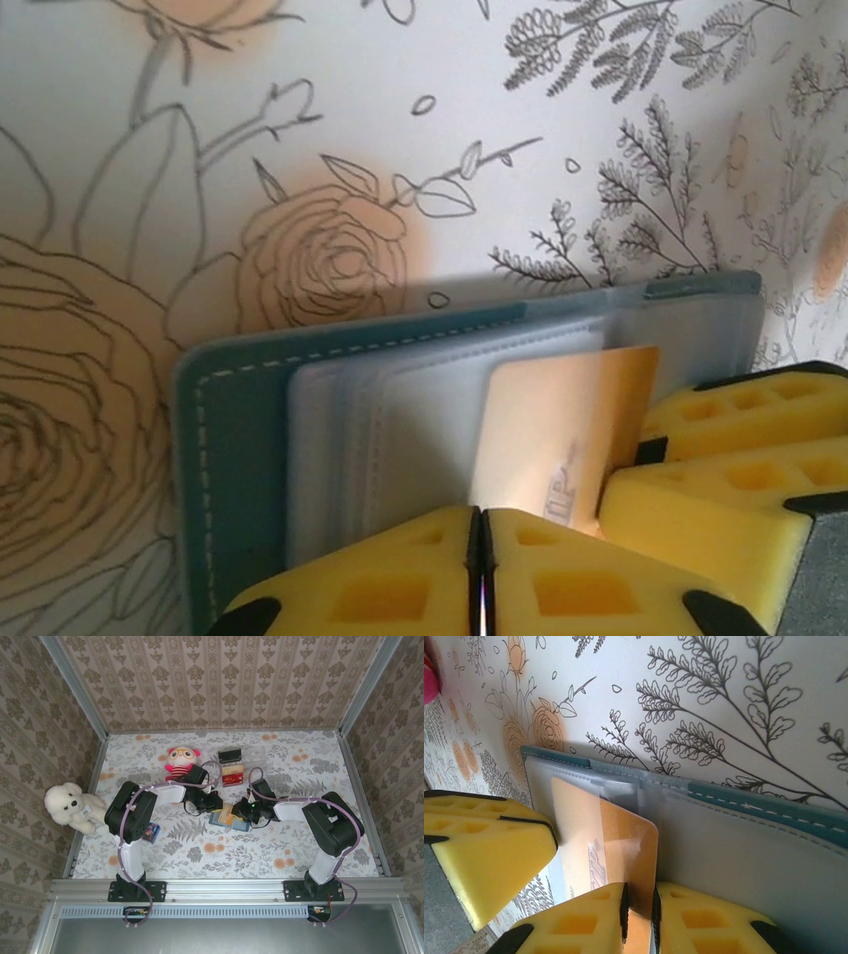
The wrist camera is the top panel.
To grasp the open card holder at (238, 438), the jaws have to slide left.
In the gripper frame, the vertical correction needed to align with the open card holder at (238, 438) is 2.7 cm up.
